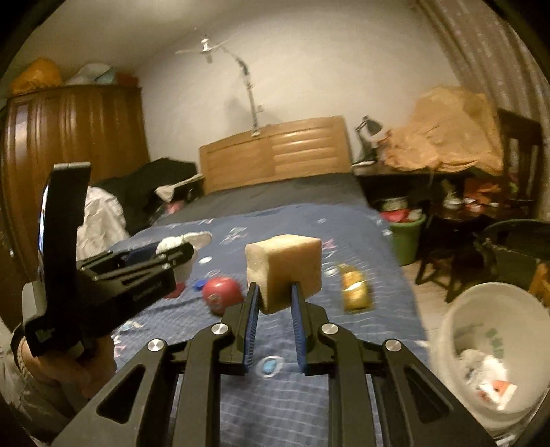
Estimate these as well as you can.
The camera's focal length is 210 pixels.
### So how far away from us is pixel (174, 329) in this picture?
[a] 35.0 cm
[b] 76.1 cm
a

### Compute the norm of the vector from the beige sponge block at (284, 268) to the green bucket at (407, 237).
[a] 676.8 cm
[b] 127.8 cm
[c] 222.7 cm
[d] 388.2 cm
b

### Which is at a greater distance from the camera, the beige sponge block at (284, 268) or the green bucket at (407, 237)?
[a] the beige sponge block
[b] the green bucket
b

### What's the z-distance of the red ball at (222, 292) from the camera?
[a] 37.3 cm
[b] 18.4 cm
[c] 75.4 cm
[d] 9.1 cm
a

